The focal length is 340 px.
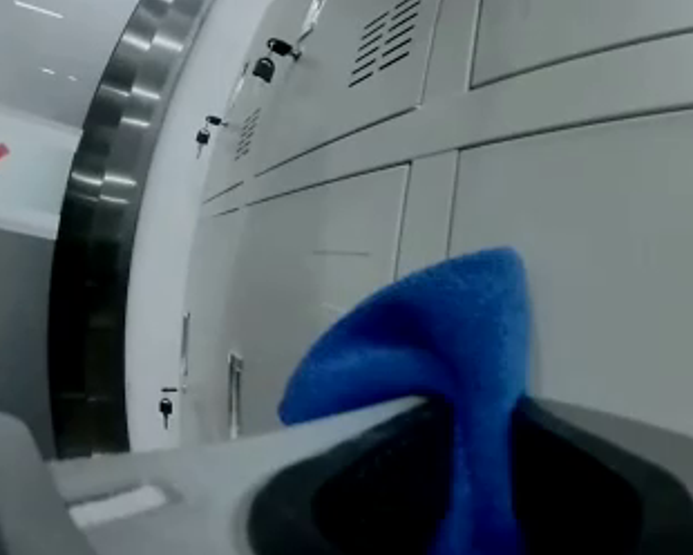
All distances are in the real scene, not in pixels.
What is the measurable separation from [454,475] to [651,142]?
0.128 metres

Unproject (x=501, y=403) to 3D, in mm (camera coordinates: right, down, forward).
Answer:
(44, 40, 94)

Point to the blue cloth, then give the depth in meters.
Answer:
(463, 397), 0.099 meters

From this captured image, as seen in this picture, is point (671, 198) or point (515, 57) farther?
point (515, 57)

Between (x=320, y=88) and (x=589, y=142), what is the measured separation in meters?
0.249

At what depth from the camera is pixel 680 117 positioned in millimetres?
62

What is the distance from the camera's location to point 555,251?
100 millimetres

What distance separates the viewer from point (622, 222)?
0.080m

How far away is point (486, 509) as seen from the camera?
9.4cm

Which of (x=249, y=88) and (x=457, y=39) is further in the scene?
(x=249, y=88)

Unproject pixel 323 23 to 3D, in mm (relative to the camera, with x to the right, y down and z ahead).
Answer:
(-45, -264, 318)

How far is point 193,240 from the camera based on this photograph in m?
0.643

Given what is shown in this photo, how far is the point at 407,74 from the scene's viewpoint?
7.11 inches

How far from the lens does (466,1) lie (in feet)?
0.484

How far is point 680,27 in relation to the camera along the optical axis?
5.7 cm

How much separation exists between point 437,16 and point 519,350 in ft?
0.645

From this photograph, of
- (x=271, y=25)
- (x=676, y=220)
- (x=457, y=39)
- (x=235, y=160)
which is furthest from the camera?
(x=271, y=25)

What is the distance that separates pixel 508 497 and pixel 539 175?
114 millimetres
